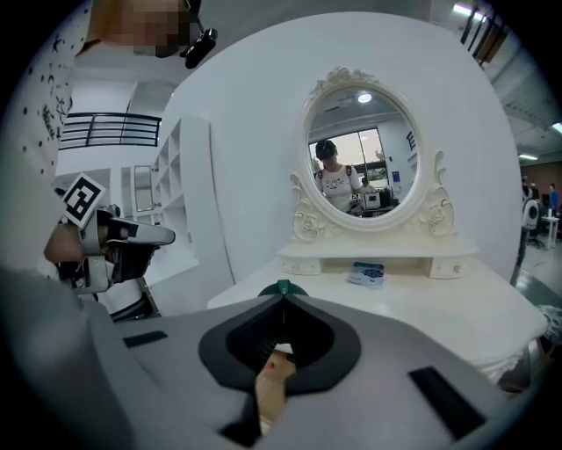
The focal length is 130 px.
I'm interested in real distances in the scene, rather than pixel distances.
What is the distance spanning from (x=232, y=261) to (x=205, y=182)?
65.5cm

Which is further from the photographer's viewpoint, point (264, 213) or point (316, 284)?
point (264, 213)

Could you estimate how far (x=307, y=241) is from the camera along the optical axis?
58.9 cm

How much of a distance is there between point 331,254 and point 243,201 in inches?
24.62

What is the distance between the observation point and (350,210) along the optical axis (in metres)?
0.50

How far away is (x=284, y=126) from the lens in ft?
1.90

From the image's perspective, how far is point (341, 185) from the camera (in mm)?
509

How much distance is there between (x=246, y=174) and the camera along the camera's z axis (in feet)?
2.53

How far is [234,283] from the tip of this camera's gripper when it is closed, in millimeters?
1142

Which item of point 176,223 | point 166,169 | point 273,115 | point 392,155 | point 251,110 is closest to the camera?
point 392,155

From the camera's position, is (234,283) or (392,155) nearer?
(392,155)

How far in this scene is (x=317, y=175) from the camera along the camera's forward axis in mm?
539

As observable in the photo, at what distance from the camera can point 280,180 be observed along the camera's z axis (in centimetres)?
65.9

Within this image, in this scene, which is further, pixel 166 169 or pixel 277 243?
pixel 166 169

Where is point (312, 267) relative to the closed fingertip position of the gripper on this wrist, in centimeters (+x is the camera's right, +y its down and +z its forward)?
(11.9, 9.7, 37.2)

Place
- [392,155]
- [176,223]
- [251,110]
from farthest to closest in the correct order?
[176,223] > [251,110] > [392,155]

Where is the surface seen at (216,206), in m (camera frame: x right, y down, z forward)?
(-0.517, -0.169, 0.974)

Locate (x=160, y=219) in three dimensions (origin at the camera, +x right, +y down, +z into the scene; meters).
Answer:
(-1.455, -0.100, 1.255)

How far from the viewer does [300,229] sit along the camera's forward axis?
23.52 inches

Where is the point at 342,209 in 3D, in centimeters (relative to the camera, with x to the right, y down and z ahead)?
(24.4, -7.4, 51.3)

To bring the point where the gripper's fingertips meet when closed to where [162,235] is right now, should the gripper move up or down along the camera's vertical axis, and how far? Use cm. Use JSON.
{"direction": "up", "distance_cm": 4.1}

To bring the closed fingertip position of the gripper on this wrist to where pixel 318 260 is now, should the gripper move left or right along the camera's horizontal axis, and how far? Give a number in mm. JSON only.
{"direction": "right", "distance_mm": 139}

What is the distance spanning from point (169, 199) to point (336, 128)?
63.34 inches

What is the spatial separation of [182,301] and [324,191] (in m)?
1.07

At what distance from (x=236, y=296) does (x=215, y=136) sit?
1.13 meters

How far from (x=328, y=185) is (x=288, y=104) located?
19.23 inches

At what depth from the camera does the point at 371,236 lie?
0.45m
